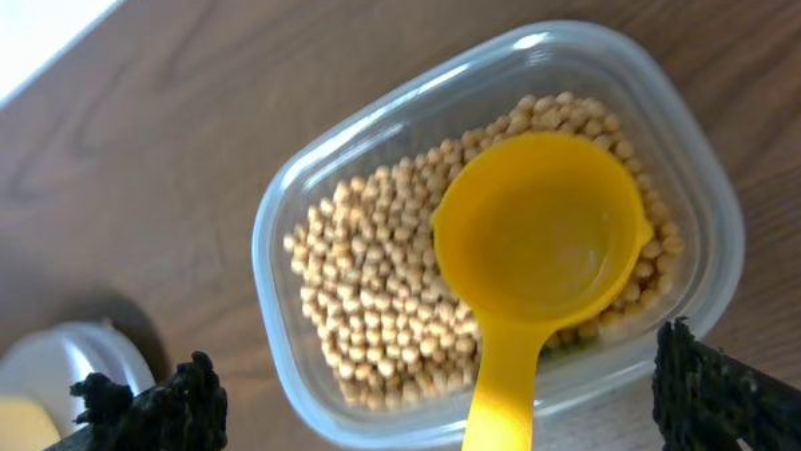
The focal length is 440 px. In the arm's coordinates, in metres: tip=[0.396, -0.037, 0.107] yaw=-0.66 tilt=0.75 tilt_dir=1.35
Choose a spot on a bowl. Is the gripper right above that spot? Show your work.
Bowl: at (551, 58)
Going straight down, the gripper lands at: (470, 376)
Offset right in the image ≈ 0.029 m
Offset up in the image ≈ 0.105 m
Image right, in the arm's axes = (cos(yaw), sin(yaw)) = (cos(-0.66), sin(-0.66)) = (0.790, -0.613)
Image up, in the arm's axes = (-sin(yaw), cos(yaw)) = (0.613, 0.790)
Move = offset right · image right + offset up · image up = 0.029 · (0.790, -0.613) + 0.105 · (0.613, 0.790) = (0.087, 0.065) m
New position = tip + move = (0.396, -0.037) + (0.087, 0.065) = (0.483, 0.028) m
Distance to move = √(0.087² + 0.065²) = 0.109 m
Lined up (within 0.02 m)? 0.109 ≥ 0.02, so no
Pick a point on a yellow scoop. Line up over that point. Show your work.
Yellow scoop: at (542, 228)
Going straight down, the gripper lands at: (470, 376)
Offset right in the image ≈ 0.021 m
Offset up in the image ≈ 0.048 m
Image right, in the arm's axes = (cos(yaw), sin(yaw)) = (cos(-0.66), sin(-0.66)) = (0.790, -0.613)
Image up, in the arm's axes = (-sin(yaw), cos(yaw)) = (0.613, 0.790)
Move = offset right · image right + offset up · image up = 0.021 · (0.790, -0.613) + 0.048 · (0.613, 0.790) = (0.046, 0.025) m
New position = tip + move = (0.396, -0.037) + (0.046, 0.025) = (0.442, -0.012) m
Distance to move = √(0.046² + 0.025²) = 0.052 m
Lined up already (within 0.02 m)? 0.052 ≥ 0.02, so no
